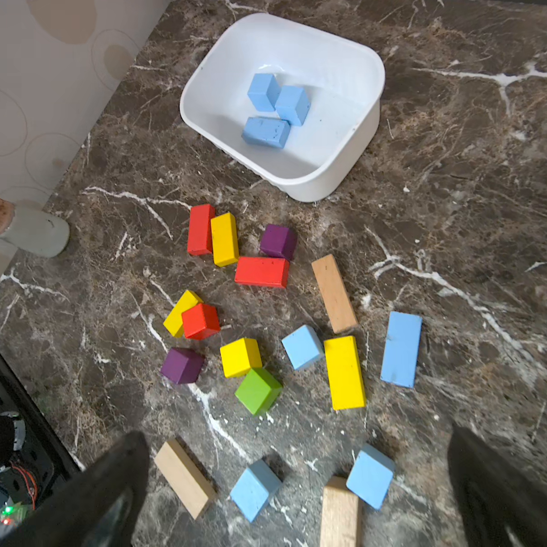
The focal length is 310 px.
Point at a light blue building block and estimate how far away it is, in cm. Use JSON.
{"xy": [403, 331], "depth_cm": 28.4}
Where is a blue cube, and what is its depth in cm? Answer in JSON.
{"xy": [257, 485], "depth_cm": 27.7}
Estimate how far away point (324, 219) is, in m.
0.36
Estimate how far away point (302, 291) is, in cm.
34.4
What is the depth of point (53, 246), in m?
0.49
